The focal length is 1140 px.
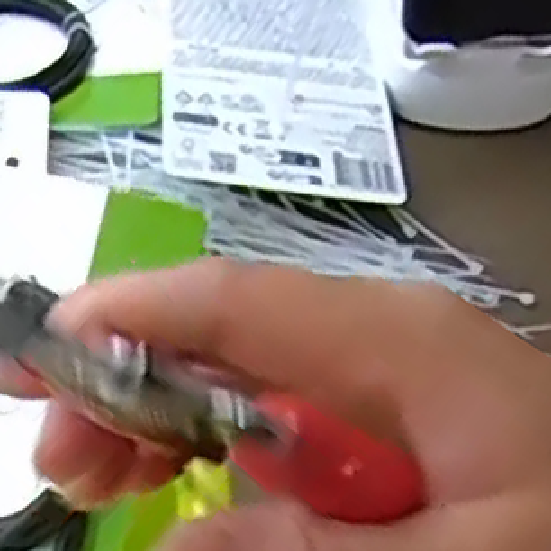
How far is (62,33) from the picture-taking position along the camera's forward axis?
1.702 feet

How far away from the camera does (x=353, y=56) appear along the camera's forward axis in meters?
0.53

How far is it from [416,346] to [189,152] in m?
0.28

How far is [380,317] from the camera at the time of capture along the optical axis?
0.663ft

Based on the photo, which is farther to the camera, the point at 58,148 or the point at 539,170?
the point at 539,170

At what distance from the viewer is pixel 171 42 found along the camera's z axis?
1.692ft

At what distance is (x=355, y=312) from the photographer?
0.659ft

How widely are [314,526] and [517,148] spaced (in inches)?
14.83

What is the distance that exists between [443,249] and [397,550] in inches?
11.80

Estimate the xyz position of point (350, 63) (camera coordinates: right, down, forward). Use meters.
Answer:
(0.032, -0.093, 0.526)

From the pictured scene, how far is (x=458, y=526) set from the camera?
191 millimetres

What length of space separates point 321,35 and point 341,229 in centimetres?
10.5

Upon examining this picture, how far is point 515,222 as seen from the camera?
0.50m

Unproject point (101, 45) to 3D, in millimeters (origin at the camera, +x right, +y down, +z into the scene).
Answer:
(-78, -103, 519)

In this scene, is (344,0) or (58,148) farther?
(344,0)

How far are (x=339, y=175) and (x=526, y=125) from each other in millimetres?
106

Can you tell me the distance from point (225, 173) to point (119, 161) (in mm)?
52

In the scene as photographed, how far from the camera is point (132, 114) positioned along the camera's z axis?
49.4 centimetres

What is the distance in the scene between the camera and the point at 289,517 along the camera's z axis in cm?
18.7

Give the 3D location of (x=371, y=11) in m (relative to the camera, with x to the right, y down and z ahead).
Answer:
(0.044, -0.124, 0.565)
